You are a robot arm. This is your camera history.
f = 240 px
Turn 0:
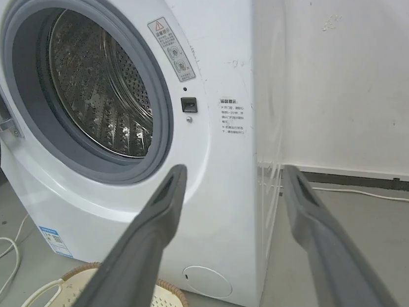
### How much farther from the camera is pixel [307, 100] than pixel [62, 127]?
21.0 cm.

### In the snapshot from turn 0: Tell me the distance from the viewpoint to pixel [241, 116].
30.2 cm.

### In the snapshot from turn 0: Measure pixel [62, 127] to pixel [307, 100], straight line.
69.6 cm.

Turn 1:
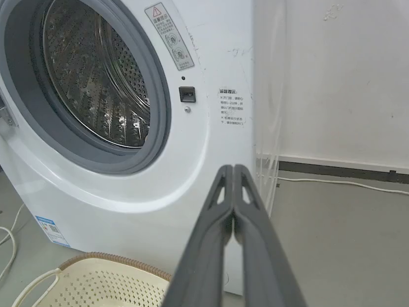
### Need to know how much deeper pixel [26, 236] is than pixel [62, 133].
29.3 cm.

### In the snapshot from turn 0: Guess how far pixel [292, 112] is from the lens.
80.3 cm.

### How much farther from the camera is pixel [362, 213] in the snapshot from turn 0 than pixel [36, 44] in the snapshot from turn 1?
24.5 cm.

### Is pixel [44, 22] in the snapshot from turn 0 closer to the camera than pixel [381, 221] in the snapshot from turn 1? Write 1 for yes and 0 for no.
1

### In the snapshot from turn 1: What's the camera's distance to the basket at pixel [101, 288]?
57.0 cm.

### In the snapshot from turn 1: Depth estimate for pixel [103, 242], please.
61.7 cm.

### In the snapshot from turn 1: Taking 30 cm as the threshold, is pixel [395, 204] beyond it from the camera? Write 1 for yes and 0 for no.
1

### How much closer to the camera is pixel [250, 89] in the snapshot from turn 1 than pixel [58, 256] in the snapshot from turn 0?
48.6 cm.

